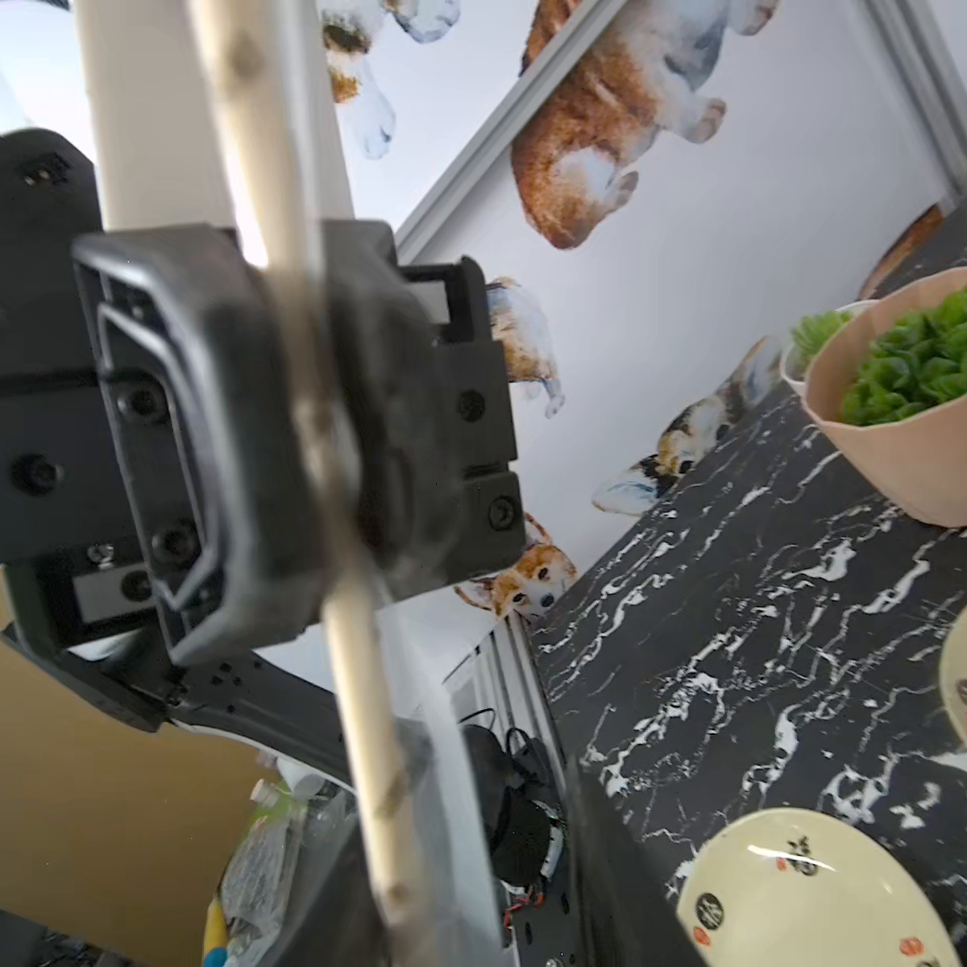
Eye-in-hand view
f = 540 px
What's the horizontal offset of the round cream printed plate at (799, 891) from the tool tip in this view? Reply in plain English.
It comes to 18.2 cm right.
how far in front of the tool tip is the round cream printed plate at (799, 891), along the approach
Reply in plain English.
Approximately 12.7 cm.
